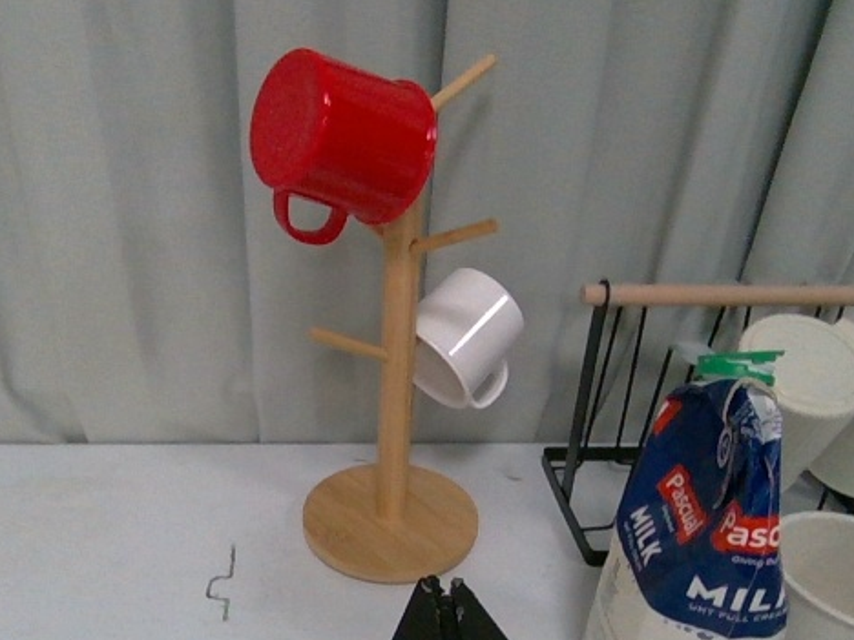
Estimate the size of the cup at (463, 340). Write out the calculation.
True span ≈ 9.1 cm
Opposite edges: (445, 403), (483, 272)
Span in the image = √((483 - 445)² + (403 - 272)²) = 136 px
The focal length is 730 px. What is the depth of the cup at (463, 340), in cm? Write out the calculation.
Depth = focal length × true span / span in the image = 730 × 9.1 / 136 = 48.8 cm
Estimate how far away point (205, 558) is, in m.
0.500
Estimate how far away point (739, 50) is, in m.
0.434
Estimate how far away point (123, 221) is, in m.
0.486
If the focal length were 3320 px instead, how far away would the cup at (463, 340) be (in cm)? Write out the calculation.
Depth = focal length × true span / span in the image = 3320 × 9.1 / 136 = 222.1 cm
